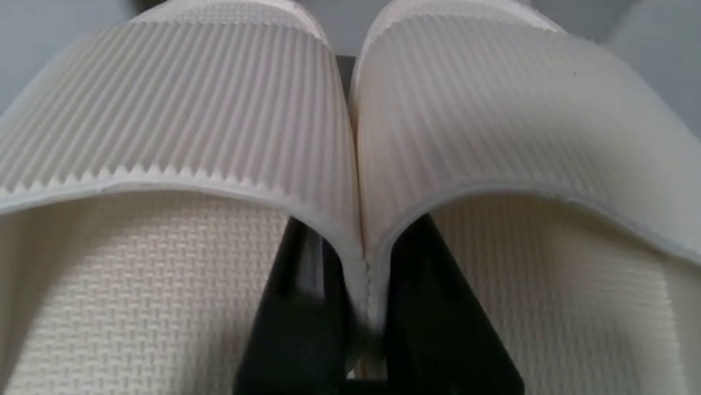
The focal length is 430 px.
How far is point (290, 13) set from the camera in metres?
0.172

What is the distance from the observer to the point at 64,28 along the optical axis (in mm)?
208

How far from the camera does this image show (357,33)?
317mm

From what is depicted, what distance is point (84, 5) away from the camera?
0.657 feet

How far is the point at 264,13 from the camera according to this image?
0.169 metres
